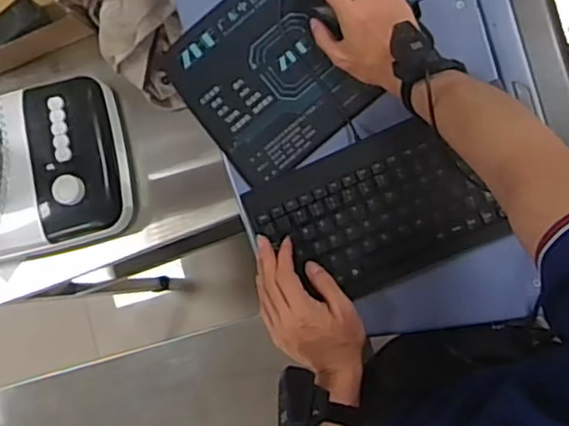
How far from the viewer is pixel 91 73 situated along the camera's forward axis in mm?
1103

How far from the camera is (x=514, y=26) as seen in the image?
66.2 cm

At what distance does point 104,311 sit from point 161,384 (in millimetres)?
762

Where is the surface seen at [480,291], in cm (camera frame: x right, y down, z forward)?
(19.4, 7.8, 61.8)

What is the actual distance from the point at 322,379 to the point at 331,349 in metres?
0.033

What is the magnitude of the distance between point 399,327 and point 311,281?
4.27 inches

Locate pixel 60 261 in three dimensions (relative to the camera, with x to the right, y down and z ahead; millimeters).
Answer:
(-371, 81, 1080)

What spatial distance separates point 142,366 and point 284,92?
1.705 feet

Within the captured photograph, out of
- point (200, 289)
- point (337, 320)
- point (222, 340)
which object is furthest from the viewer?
point (200, 289)

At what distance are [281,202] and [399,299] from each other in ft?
0.536

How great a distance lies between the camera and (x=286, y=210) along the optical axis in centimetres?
67.2

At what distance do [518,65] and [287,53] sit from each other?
250 mm

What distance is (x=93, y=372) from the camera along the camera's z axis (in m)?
0.996

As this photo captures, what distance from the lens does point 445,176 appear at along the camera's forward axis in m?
0.638

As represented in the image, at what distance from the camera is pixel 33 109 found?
1.019m

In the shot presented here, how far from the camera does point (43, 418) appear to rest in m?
1.010

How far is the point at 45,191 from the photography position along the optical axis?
3.353ft

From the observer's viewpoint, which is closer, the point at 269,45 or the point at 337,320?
the point at 337,320

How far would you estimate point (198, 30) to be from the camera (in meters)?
0.738

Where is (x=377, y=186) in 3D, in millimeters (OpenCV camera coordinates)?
(96, -28, 652)

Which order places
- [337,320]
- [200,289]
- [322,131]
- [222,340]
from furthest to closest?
[200,289] → [222,340] → [322,131] → [337,320]

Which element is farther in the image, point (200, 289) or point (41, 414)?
point (200, 289)
